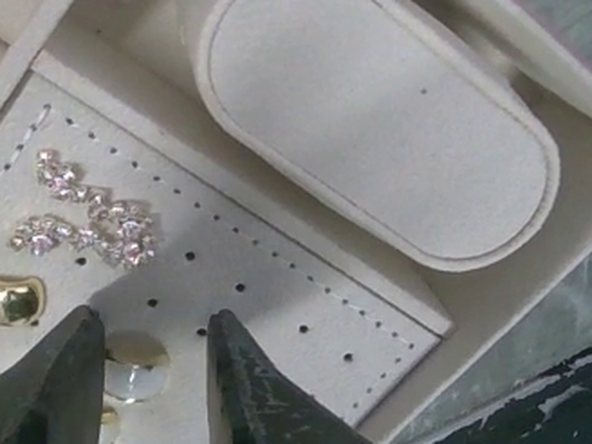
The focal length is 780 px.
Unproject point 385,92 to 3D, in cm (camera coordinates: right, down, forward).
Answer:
(1.4, -2.1, 12.8)

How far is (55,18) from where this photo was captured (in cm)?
11.8

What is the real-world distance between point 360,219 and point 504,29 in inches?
1.53

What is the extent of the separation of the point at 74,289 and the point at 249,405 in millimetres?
61

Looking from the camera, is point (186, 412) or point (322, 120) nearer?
point (322, 120)

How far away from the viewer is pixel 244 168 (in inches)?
5.53

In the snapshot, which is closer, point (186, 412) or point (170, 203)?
point (170, 203)

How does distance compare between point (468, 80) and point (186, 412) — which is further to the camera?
point (186, 412)

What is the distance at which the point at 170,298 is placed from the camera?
147 mm

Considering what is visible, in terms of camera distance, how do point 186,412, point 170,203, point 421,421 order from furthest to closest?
point 421,421 > point 186,412 > point 170,203

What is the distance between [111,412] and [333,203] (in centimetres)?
6.3

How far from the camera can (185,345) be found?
15.3 centimetres

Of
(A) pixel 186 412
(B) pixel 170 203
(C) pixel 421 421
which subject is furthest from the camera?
(C) pixel 421 421

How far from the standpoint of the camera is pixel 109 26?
0.152m

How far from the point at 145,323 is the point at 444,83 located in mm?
70

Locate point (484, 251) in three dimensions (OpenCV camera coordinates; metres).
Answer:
(0.033, 0.005, 0.147)

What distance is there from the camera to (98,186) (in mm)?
135

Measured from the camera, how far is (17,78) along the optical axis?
0.121m

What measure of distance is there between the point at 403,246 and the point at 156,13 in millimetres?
67

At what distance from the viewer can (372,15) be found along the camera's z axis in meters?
0.122

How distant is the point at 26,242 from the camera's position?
5.29 inches

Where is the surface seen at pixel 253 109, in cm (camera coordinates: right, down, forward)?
(-0.7, -1.8, 12.4)
